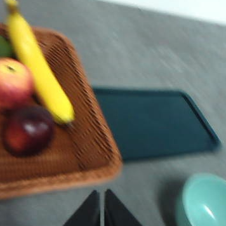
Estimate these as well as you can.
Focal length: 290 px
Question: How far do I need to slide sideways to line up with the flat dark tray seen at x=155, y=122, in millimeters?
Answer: 97 millimetres right

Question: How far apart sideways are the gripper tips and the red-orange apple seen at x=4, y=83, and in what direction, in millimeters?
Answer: 123 millimetres left

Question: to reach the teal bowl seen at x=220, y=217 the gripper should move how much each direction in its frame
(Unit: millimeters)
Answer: 174 millimetres right, then 205 millimetres down, then 254 millimetres forward

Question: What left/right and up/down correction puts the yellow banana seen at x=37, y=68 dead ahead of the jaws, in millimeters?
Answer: 96 millimetres left, then 6 millimetres up

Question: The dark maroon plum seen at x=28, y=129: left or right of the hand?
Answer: left

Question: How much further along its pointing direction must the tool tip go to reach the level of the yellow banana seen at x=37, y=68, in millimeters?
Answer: 323 millimetres

